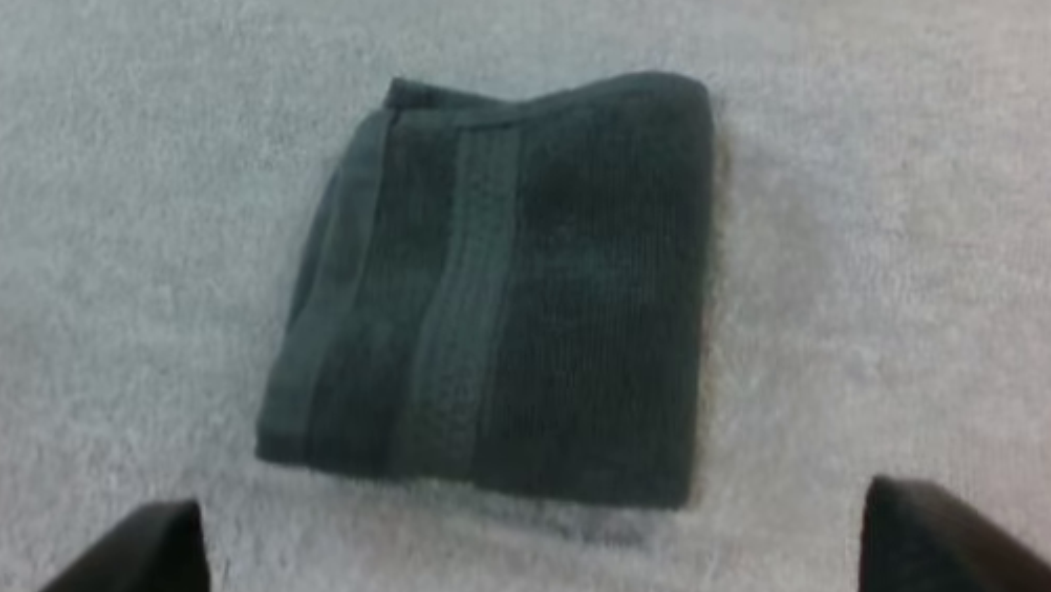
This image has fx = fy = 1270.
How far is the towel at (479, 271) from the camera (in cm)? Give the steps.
Physical size ≈ 15.3 cm
Opposite edges: (302, 250), (704, 298)
Size in the image = sqrt((704 - 302)^2 + (298 - 250)^2) = 405 px
Depth = focal length * physical size / size in the image = 1270 * 15.3 / 405 = 48.0 cm
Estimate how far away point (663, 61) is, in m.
0.480
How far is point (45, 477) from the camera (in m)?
0.475
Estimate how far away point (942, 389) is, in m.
0.413
